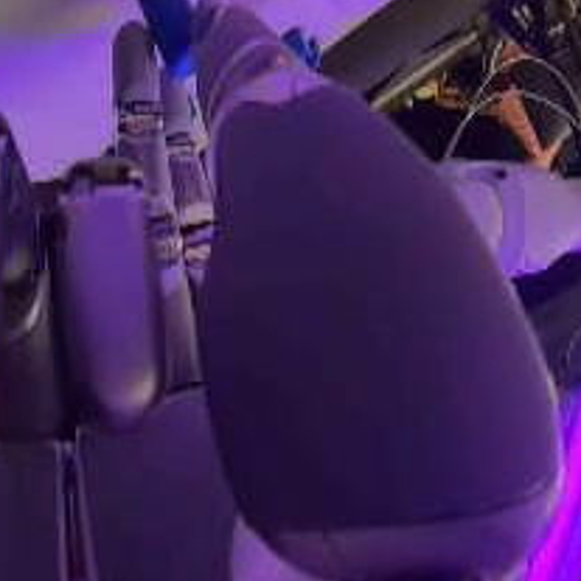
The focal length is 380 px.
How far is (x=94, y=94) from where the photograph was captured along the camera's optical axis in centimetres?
17.2

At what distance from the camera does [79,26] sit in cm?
11.9

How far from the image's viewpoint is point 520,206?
386 millimetres

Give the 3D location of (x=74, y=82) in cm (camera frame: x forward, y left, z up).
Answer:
(15.2, 10.7, 7.6)

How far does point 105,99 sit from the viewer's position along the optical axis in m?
0.184

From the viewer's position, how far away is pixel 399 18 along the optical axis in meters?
0.349

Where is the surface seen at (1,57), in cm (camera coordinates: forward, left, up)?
(10.5, 11.3, 6.5)

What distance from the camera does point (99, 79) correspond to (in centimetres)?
16.3

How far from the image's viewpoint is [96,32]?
0.129m

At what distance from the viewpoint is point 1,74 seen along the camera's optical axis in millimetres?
113

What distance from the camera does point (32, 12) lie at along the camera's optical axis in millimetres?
97
